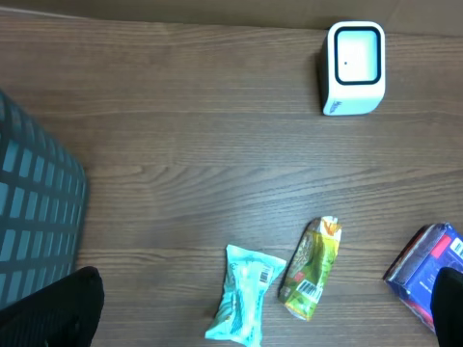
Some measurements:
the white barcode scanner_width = 9.9 cm
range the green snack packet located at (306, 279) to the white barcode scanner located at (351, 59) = 32.4 cm
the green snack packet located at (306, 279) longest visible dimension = 13.7 cm
